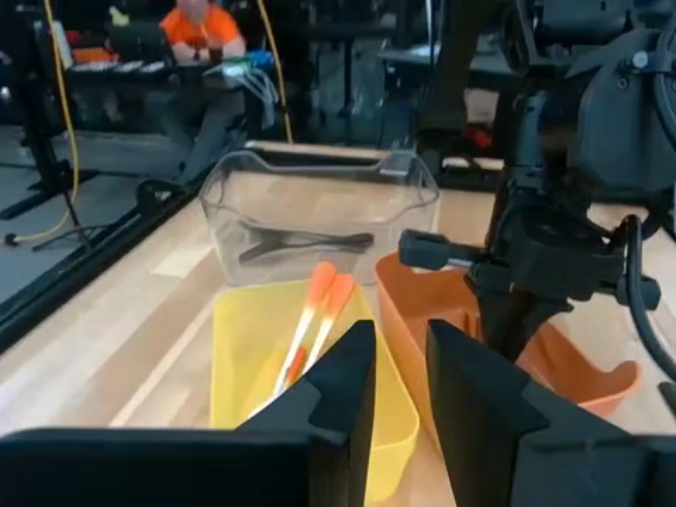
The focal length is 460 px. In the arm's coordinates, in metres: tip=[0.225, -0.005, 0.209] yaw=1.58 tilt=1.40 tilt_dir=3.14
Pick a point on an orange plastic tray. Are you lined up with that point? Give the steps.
Orange plastic tray: pixel (426, 296)
Going straight down, the gripper lands: below the picture
Error right in the picture ≈ 0.070 m
Error up in the picture ≈ 0.298 m
Picture right, in the arm's axes = (cos(yaw), sin(yaw)) = (cos(1.58), sin(1.58)) = (-0.009, 1.000)
Picture up, in the arm's axes = (-sin(yaw), cos(yaw)) = (-1.000, -0.009)
Move = error right × picture right + error up × picture up = 0.070 × (-0.009, 1.000) + 0.298 × (-1.000, -0.009) = (-0.299, 0.067) m
New position = tip + move = (0.225, -0.005) + (-0.299, 0.067) = (-0.074, 0.062) m
Distance to move = √((-0.299)² + 0.067²) = 0.306 m
Lined up (within 0.02 m)? 0.306 ≥ 0.02, so no
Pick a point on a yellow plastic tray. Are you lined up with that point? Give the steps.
Yellow plastic tray: pixel (257, 310)
Going straight down, the gripper lands: below the picture
Error right in the picture ≈ -0.091 m
Error up in the picture ≈ 0.247 m
Picture right, in the arm's axes = (cos(yaw), sin(yaw)) = (cos(1.58), sin(1.58)) = (-0.009, 1.000)
Picture up, in the arm's axes = (-sin(yaw), cos(yaw)) = (-1.000, -0.009)
Move = error right × picture right + error up × picture up = -0.091 × (-0.009, 1.000) + 0.247 × (-1.000, -0.009) = (-0.246, -0.093) m
New position = tip + move = (0.225, -0.005) + (-0.246, -0.093) = (-0.021, -0.098) m
Distance to move = √((-0.246)² + (-0.093)²) = 0.263 m
Lined up (within 0.02 m)? 0.263 ≥ 0.02, so no
